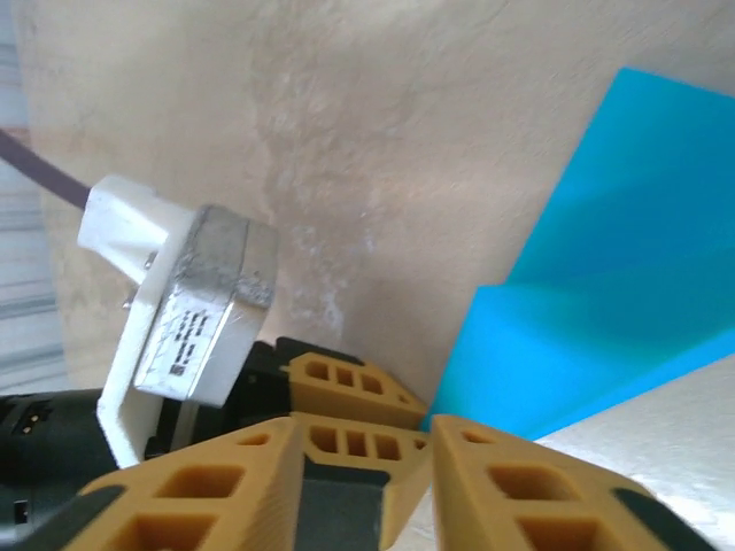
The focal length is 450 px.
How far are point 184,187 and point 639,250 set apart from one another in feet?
0.891

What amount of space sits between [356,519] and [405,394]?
0.056 metres

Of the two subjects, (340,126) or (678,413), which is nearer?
(678,413)

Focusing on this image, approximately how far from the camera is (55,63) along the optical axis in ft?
1.499

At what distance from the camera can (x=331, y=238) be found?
213 mm

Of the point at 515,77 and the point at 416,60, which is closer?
the point at 515,77

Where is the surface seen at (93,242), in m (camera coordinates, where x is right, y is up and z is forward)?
(-0.081, 0.009, 0.134)

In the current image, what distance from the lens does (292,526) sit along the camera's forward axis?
0.268 ft

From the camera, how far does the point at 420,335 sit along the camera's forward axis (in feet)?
0.604

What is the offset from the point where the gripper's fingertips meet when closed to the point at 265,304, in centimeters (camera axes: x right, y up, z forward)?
(-2.4, 2.6, 1.5)

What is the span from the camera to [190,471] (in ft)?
0.233

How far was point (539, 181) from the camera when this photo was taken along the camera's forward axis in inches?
5.63

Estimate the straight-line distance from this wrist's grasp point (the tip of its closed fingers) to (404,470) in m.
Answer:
0.064

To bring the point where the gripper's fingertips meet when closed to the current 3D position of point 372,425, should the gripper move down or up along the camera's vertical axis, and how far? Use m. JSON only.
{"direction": "down", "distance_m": 0.021}

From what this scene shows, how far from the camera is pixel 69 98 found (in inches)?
17.37

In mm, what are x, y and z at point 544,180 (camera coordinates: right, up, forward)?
(57, 29, 142)

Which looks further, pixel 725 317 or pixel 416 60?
pixel 416 60

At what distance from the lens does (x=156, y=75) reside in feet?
1.014

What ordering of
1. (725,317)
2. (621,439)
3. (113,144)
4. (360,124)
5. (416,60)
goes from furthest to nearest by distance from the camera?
(113,144) > (360,124) > (416,60) > (621,439) > (725,317)

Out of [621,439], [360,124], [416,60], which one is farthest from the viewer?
[360,124]

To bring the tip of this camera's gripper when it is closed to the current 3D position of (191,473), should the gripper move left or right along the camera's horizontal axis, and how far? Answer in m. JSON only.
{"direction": "left", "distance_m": 0.028}

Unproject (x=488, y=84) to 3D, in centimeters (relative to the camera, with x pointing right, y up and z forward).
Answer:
(4.1, 6.3, 15.0)

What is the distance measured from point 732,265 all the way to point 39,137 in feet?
2.173

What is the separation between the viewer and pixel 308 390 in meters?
0.168

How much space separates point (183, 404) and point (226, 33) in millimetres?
201

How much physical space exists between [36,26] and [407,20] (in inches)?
20.23
